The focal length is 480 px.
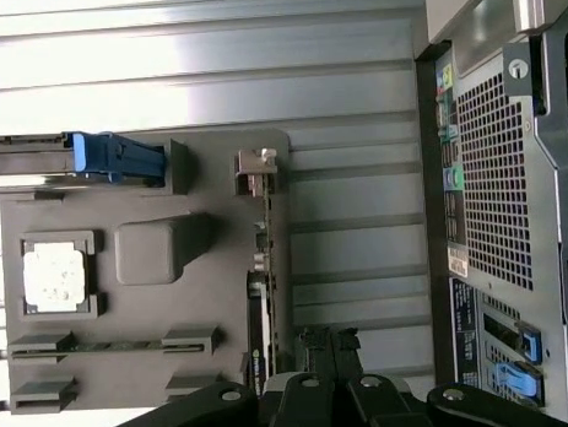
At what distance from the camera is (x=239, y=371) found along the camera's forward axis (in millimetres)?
370

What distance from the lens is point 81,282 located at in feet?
1.171

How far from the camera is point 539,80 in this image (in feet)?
0.708

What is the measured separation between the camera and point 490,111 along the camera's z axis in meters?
0.260

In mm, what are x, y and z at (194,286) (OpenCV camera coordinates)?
(-68, 55, 371)

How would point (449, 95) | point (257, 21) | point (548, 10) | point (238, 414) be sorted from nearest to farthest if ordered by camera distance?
point (238, 414) → point (548, 10) → point (449, 95) → point (257, 21)

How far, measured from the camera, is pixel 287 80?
36.7 centimetres

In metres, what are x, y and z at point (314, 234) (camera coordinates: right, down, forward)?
(0.024, 0.016, 0.372)

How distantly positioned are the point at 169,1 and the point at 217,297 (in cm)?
22.9

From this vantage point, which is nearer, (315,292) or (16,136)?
(16,136)

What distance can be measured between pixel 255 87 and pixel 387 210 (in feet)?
0.450

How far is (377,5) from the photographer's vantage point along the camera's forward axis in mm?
360

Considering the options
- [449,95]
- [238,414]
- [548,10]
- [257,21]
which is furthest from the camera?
[257,21]

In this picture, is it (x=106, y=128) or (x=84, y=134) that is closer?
(x=84, y=134)

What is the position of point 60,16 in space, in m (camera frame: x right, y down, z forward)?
(-0.171, -0.151, 0.371)

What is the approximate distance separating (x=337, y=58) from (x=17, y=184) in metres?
0.239

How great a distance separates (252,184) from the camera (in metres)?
0.297

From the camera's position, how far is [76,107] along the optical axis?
37.4cm

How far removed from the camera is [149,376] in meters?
0.374

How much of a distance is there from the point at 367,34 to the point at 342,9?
0.089 ft

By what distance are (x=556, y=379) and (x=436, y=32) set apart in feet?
0.683

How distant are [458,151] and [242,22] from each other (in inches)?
7.39

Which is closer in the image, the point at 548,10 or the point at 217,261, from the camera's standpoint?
the point at 548,10
